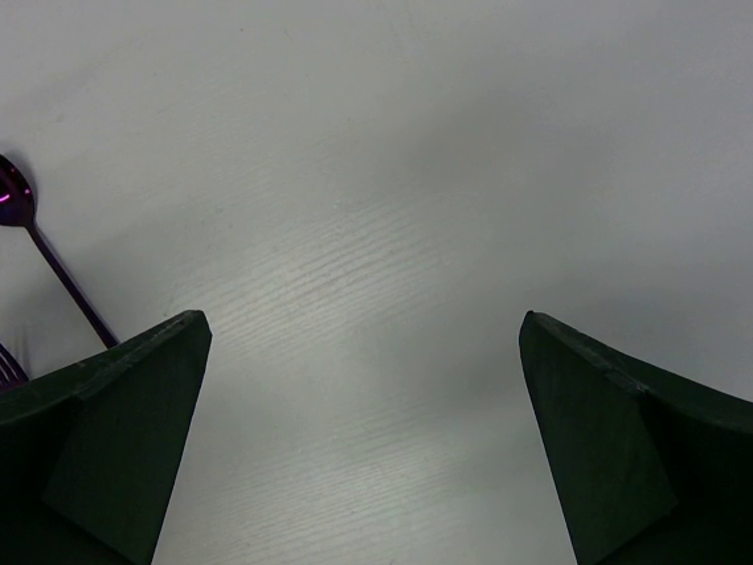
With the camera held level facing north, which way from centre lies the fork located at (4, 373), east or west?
West
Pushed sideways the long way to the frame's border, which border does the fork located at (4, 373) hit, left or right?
Right
